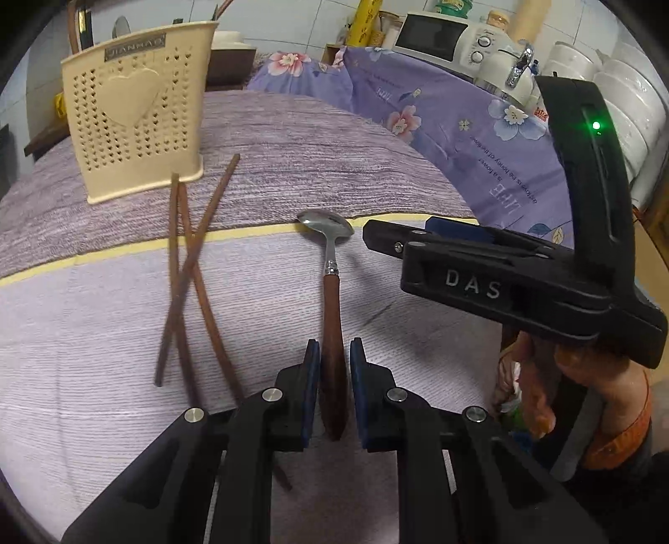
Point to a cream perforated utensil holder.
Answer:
[138,109]

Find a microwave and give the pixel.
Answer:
(435,33)

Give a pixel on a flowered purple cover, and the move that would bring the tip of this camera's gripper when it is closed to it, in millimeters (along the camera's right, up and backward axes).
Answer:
(439, 117), offset (300, 506, -455)

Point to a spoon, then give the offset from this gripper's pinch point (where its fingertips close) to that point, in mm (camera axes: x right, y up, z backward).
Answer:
(332, 317), offset (-2, 14, -15)

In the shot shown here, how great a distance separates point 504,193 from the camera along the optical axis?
0.49m

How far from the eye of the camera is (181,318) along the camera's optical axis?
0.410 ft

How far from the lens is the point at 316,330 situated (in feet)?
0.48

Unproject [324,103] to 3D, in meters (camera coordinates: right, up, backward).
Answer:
(-0.024, 0.386, -0.461)

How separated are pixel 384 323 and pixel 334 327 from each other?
1.44 inches

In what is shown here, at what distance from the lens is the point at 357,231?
0.21m

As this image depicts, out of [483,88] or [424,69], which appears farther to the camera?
[424,69]

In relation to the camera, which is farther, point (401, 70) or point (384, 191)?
point (401, 70)

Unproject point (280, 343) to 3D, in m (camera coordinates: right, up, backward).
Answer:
(-0.030, -0.034, -0.135)

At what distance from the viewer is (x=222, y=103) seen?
1.251 feet

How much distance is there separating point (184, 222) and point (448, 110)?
28.96 inches

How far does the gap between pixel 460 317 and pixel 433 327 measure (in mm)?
30

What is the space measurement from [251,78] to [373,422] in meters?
0.90

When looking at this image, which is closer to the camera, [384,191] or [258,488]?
[258,488]

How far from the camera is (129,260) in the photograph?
5.40 inches

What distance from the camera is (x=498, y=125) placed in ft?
1.53

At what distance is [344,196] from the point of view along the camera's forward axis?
0.24m

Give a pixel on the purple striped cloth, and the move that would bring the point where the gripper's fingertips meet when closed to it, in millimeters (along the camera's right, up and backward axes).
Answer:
[292,146], offset (-54, 206, -162)
